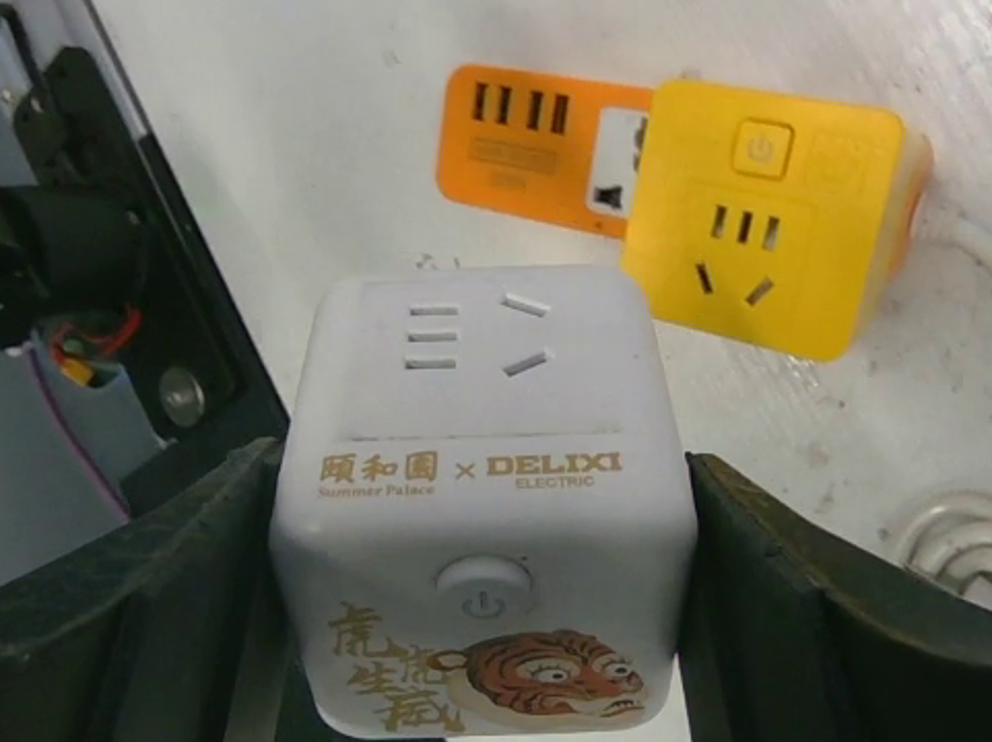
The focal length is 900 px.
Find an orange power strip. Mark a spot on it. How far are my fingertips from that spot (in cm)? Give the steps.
Where the fingertips would meet: pixel (484, 461), depth: about 14.9 cm
Orange power strip: pixel (543, 130), depth: about 30.2 cm
Forward = object depth - fingertip depth = 30.2 - 14.9 = 15.3 cm
Right of the fingertips: about 1.7 cm
Down from the fingertips: about -9.2 cm
Distance = sqrt(forward^2 + right^2 + down^2) = sqrt(15.3^2 + 1.7^2 + (-9.2)^2) = 17.9 cm
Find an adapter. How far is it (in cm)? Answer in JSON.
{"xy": [481, 516], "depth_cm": 11.2}
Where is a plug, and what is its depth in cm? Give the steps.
Pixel: (780, 186)
Edge pixels: (743, 341), (800, 98)
Apparent size = sqrt((800 - 743)^2 + (341 - 98)^2) = 250 px
Actual size: about 5.8 cm
Distance from the camera = focal length * actual size / apparent size = 900 * 5.8 / 250 = 20.9 cm
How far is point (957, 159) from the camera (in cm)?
26.8
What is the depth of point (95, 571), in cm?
9.0
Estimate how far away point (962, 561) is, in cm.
27.0
